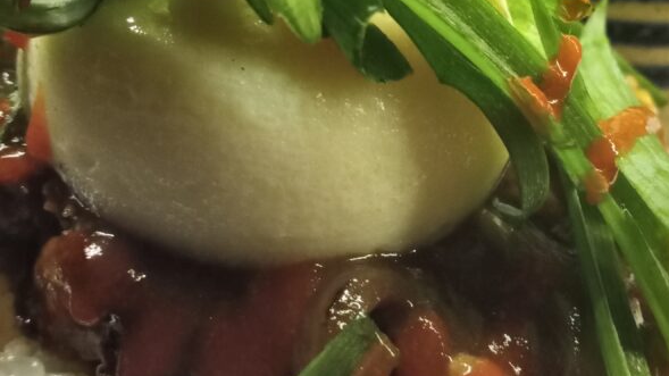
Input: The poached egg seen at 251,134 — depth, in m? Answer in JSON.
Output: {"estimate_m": 0.178}
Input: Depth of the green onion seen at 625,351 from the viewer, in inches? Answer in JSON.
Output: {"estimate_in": 7.3}
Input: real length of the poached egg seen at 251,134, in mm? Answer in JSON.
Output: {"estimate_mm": 52}
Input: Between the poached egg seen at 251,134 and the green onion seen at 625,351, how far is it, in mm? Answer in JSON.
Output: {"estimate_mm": 48}
